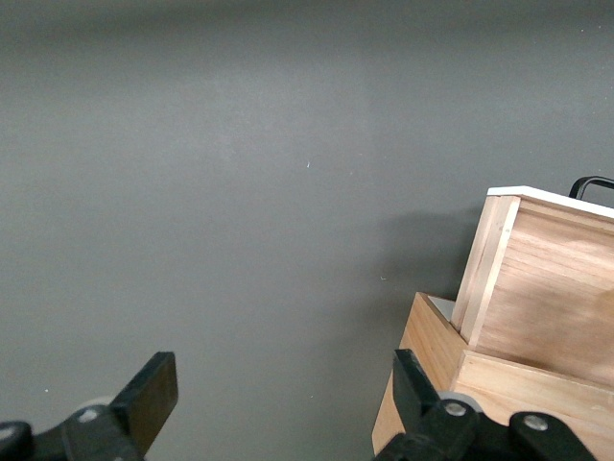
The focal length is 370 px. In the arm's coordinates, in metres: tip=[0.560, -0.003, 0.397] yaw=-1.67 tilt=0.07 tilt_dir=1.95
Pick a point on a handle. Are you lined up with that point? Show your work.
Handle: at (580, 184)
Going straight down, the gripper lands at: (320, 243)
Gap right in the picture ≈ 0.285 m
Gap up in the picture ≈ 0.081 m
Picture right, in the arm's axes = (cos(yaw), sin(yaw)) = (cos(-1.67), sin(-1.67)) = (-0.099, -0.995)
Picture up, in the arm's axes = (-sin(yaw), cos(yaw)) = (0.995, -0.099)
Move = gap right × picture right + gap up × picture up = 0.285 × (-0.099, -0.995) + 0.081 × (0.995, -0.099) = (0.052, -0.292) m
New position = tip + move = (0.560, -0.003) + (0.052, -0.292) = (0.612, -0.295) m
Distance to move = √(0.052² + (-0.292)²) = 0.297 m
Lined up (within 0.02 m)? 0.297 ≥ 0.02, so no
